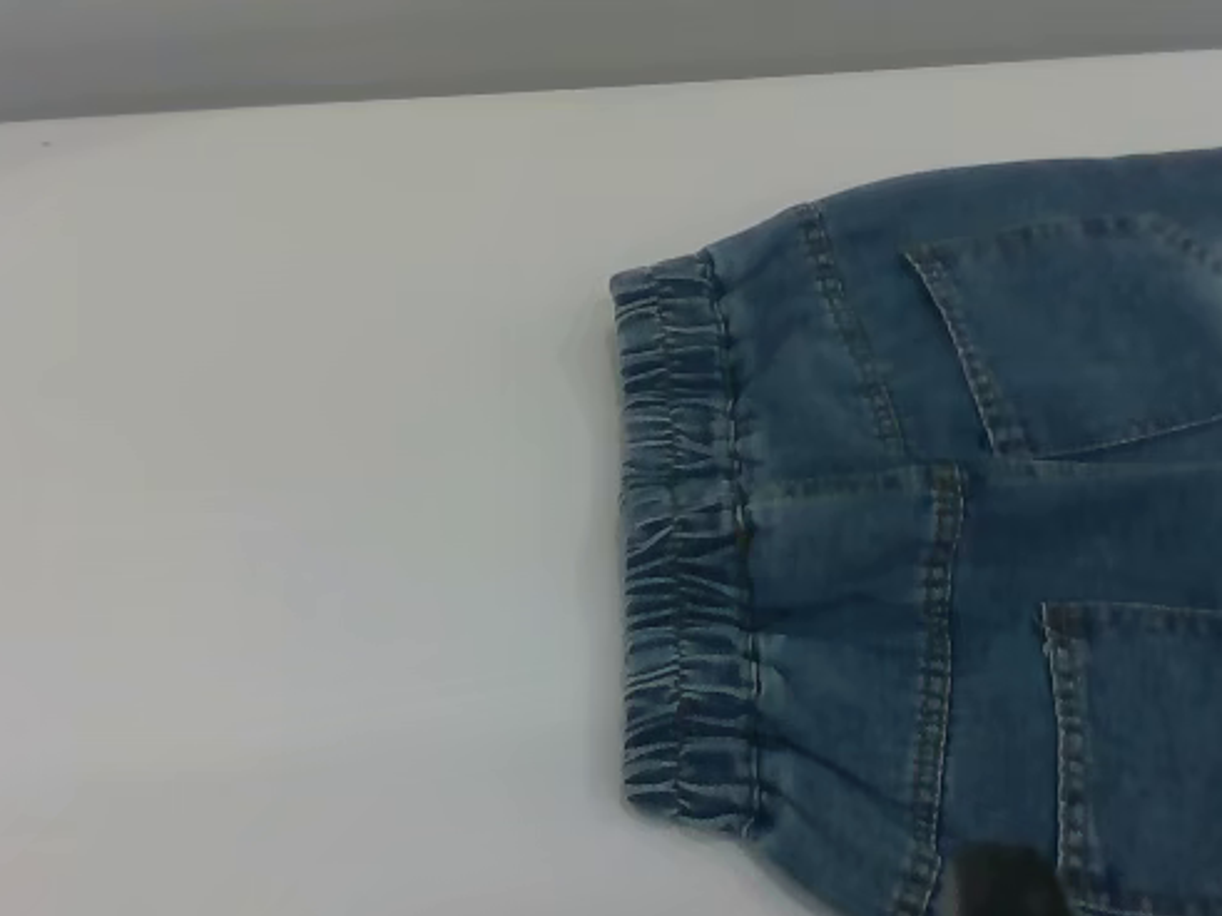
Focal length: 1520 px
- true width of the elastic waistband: 4 cm
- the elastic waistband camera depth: 51 cm
